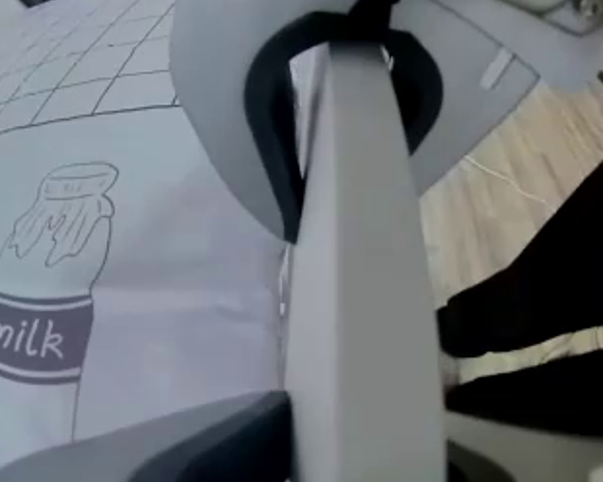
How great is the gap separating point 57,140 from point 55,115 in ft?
0.125

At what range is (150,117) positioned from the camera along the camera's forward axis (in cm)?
18.3

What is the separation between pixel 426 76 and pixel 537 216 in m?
1.408

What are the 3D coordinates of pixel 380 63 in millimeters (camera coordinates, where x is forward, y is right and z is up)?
(90, 27, 61)

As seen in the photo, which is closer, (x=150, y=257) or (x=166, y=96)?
(x=150, y=257)

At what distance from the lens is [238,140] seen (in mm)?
87

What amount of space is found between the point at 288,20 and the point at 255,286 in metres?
0.104

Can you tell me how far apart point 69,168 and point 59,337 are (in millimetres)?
113

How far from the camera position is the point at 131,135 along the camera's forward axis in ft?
0.577

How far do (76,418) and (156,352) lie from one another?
5.0 centimetres

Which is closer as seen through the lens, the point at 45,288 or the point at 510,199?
the point at 45,288

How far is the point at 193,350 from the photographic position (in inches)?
4.61

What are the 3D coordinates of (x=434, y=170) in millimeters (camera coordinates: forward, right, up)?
(98, 47, 25)

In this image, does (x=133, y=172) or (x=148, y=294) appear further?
(x=133, y=172)

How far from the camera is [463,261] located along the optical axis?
976mm

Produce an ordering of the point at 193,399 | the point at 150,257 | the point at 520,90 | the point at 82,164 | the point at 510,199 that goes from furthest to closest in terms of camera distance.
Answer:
1. the point at 510,199
2. the point at 82,164
3. the point at 150,257
4. the point at 193,399
5. the point at 520,90

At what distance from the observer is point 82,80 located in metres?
0.210

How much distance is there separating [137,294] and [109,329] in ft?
0.068

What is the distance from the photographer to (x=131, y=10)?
28.0 centimetres

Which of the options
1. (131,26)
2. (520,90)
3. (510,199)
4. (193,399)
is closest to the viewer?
(520,90)

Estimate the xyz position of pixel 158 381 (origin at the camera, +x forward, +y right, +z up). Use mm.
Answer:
(110, -61, -60)

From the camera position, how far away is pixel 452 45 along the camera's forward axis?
0.206 feet

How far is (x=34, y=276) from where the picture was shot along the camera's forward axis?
0.128 meters
